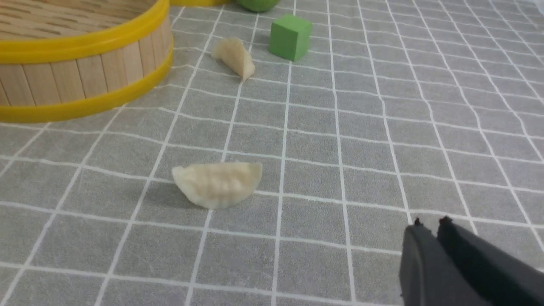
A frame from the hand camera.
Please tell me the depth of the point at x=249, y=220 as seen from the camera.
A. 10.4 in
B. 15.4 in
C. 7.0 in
A

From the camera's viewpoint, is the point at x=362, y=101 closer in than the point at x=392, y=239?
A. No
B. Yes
A

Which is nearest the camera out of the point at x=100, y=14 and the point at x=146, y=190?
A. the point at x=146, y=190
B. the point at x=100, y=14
A

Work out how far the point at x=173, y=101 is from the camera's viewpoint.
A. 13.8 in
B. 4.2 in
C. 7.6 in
A

